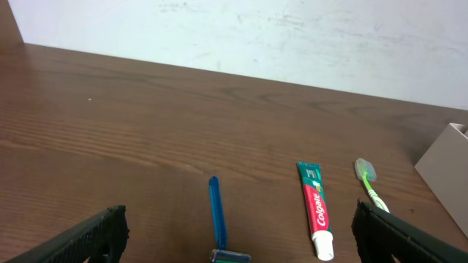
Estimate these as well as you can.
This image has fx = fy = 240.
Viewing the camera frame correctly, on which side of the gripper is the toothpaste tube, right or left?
Right

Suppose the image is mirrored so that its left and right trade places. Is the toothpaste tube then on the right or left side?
Left

